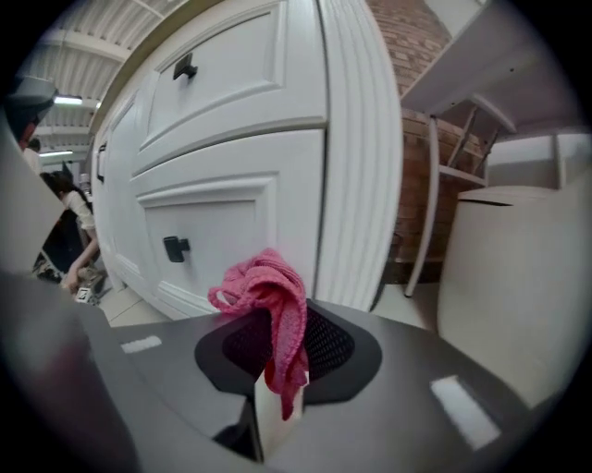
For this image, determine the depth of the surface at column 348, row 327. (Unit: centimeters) 6.0 centimeters
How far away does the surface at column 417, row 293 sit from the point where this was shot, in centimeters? 50.1 centimeters
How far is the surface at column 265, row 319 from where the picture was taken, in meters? 0.084 meters
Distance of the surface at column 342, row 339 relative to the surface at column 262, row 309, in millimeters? 51 millimeters
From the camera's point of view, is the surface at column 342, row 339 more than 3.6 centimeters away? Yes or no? yes
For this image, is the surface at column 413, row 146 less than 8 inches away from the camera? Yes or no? no
